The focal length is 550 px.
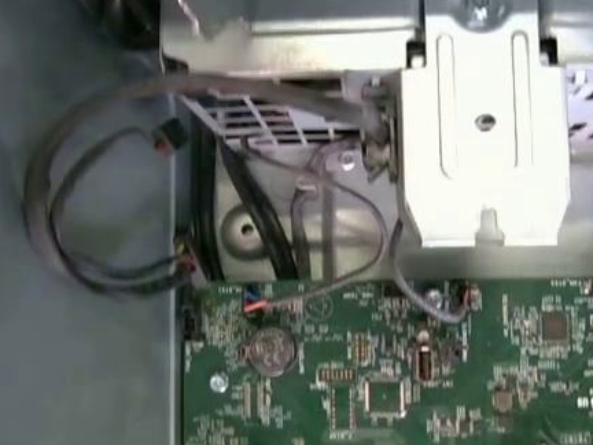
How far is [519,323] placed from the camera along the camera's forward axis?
22.5cm

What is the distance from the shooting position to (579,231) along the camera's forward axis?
0.239 metres

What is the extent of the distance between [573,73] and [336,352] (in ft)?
0.464

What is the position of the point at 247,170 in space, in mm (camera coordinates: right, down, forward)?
(-23, -24, 264)

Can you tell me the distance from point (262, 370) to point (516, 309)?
0.112 meters

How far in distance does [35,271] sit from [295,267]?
128mm

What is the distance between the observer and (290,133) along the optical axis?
0.234m

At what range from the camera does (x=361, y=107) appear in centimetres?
16.1

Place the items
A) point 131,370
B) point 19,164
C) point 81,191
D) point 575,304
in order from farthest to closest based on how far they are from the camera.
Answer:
point 575,304 > point 131,370 > point 81,191 > point 19,164

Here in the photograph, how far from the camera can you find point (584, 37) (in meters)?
0.157

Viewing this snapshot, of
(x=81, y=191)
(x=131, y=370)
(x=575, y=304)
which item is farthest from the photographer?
(x=575, y=304)

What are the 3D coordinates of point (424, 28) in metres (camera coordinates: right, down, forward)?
(0.039, -0.058, 0.164)

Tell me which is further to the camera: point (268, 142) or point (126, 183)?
point (268, 142)

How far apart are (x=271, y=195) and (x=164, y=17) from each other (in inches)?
4.21

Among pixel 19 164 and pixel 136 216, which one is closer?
pixel 19 164

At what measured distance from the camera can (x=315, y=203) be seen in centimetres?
26.0

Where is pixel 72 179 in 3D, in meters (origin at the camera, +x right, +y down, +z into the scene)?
(-0.058, -0.011, 0.147)

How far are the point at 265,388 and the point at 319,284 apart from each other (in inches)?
2.00

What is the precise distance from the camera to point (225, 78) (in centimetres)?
15.2

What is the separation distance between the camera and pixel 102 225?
0.593 ft

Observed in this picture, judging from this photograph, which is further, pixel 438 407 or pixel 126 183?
pixel 438 407

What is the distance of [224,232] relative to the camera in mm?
262

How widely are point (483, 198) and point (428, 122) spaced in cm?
2.7
